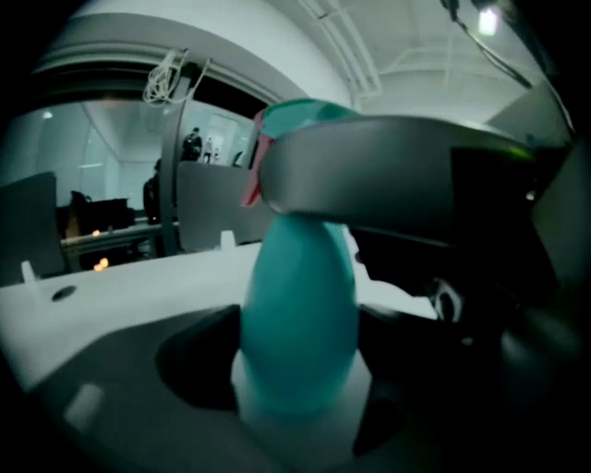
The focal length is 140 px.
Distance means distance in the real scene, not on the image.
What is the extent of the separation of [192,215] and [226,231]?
0.354 feet

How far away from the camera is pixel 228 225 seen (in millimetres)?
394

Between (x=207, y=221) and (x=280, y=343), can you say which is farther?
(x=207, y=221)

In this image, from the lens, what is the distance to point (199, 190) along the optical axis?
31.4 centimetres

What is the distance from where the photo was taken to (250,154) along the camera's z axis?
3.883 feet

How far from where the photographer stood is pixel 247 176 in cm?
40.9

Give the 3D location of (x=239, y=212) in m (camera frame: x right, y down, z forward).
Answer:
(-0.179, -0.075, 0.412)

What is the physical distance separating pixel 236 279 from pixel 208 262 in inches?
4.67

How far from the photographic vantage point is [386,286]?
0.23m

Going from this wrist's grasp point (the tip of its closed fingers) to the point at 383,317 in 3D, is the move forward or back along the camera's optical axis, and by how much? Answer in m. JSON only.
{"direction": "back", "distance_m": 0.055}

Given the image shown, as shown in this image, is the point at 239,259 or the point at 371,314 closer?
the point at 371,314

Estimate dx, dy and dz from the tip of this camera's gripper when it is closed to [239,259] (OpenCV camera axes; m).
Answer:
(-0.153, 0.005, 0.225)

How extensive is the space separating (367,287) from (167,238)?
83.8cm

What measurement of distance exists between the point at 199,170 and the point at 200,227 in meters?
0.15

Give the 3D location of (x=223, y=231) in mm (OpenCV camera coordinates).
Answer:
(-218, -14, 387)

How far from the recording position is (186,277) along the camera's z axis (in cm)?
22.2

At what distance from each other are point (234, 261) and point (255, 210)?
0.20 m

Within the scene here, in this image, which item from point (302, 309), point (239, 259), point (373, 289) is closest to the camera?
point (302, 309)

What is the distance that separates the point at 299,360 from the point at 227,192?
424mm

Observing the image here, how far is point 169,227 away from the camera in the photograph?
1.768ft

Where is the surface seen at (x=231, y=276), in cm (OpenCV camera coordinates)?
(-12.7, 7.9, 24.8)

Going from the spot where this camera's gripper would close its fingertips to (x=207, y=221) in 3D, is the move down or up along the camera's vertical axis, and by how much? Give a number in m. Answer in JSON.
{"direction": "up", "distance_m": 0.095}

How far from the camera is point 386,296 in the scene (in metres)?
0.20

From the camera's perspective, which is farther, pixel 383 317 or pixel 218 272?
pixel 218 272

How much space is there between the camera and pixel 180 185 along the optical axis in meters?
0.28

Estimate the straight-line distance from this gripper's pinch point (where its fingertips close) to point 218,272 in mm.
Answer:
228

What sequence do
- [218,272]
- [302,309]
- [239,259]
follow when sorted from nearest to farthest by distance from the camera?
[302,309], [218,272], [239,259]
